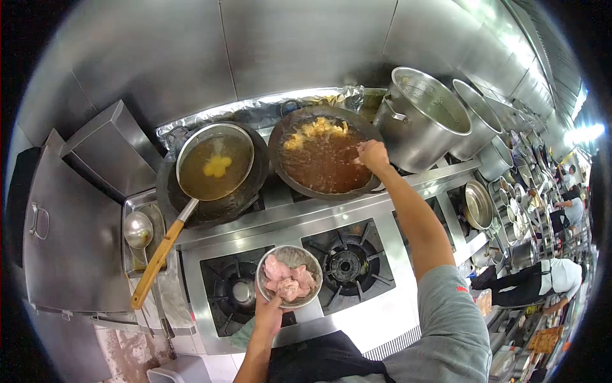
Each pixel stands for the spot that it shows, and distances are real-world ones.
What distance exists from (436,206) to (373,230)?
0.378 metres

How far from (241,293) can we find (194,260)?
0.723ft

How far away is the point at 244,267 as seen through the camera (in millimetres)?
679

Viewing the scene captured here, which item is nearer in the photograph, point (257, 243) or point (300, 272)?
point (300, 272)

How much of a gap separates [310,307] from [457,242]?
787 millimetres

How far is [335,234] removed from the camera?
2.417 feet

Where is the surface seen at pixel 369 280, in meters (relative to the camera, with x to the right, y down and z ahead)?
(0.244, 0.306, 0.672)

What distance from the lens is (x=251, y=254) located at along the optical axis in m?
0.688

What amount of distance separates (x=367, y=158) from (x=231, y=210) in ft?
1.376

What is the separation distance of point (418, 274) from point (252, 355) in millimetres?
388

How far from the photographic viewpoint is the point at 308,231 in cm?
84.1

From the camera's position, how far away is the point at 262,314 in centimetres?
37.0

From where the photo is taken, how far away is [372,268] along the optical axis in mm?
698

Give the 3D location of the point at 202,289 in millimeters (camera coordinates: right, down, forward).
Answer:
(-392, 341, 614)

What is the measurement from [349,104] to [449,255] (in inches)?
28.85

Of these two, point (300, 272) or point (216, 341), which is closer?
point (300, 272)

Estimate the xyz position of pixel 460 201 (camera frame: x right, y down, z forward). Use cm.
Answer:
(84.1, 0.9, 82.0)

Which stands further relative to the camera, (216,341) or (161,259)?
(216,341)

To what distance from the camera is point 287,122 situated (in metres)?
0.696

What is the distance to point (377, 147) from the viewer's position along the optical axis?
515 millimetres

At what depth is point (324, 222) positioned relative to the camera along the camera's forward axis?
33.54 inches
